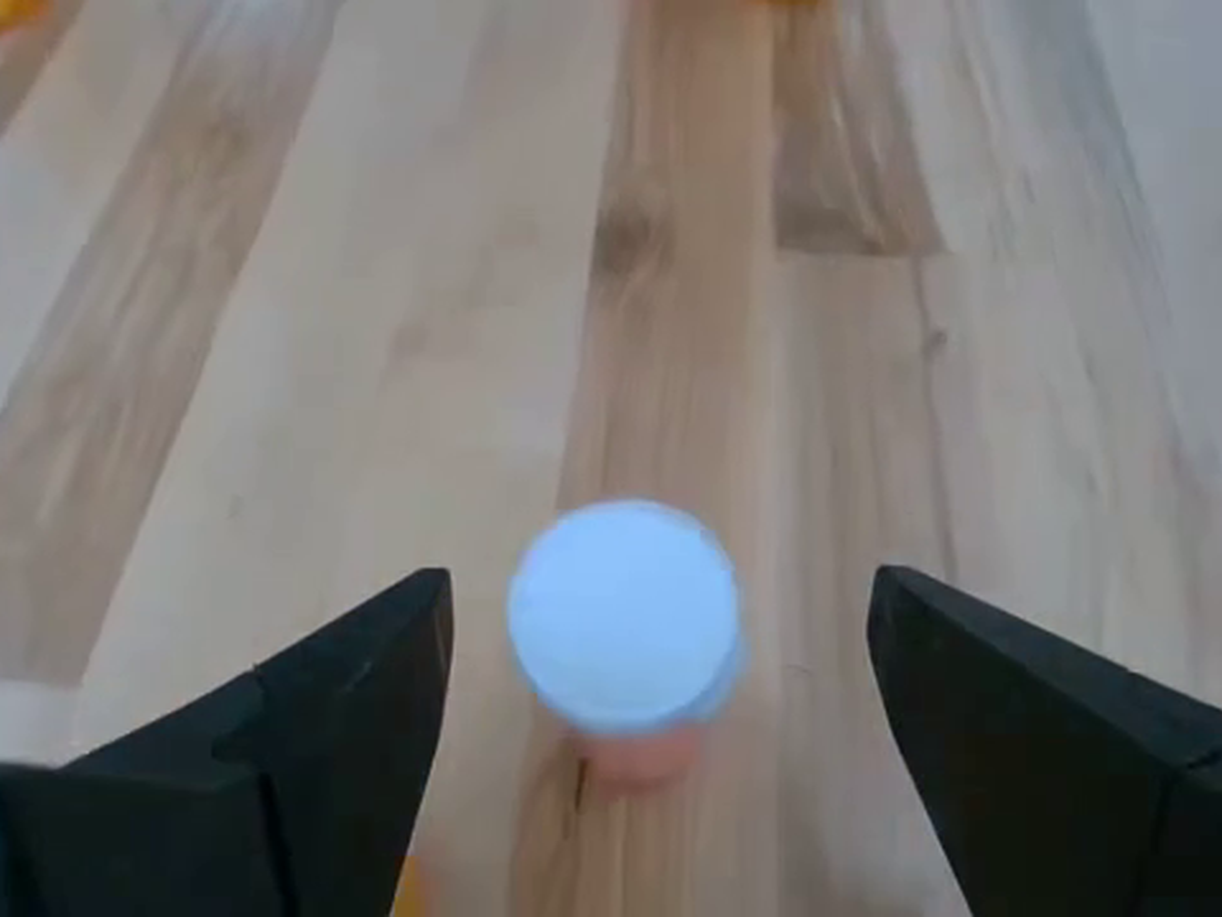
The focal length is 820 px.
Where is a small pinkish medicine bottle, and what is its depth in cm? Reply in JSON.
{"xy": [625, 597], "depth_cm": 9.1}
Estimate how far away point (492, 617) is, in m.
0.15
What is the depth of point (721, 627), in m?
0.09
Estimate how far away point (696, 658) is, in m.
0.09
